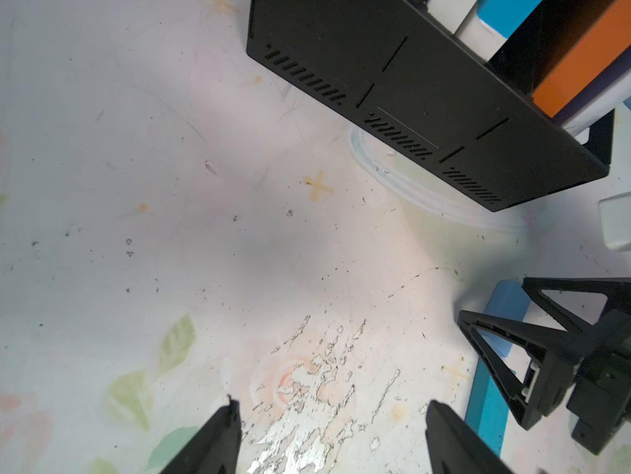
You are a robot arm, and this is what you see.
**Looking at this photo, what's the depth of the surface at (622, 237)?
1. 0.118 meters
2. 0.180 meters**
1

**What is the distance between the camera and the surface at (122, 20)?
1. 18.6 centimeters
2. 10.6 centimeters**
1

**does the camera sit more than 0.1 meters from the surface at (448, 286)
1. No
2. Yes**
2

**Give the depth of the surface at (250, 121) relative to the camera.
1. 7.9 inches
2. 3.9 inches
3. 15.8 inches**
1

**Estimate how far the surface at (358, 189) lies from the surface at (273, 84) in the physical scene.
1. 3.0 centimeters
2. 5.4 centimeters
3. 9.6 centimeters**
3

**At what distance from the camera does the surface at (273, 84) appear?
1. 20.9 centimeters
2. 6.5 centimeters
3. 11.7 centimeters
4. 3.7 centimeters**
1

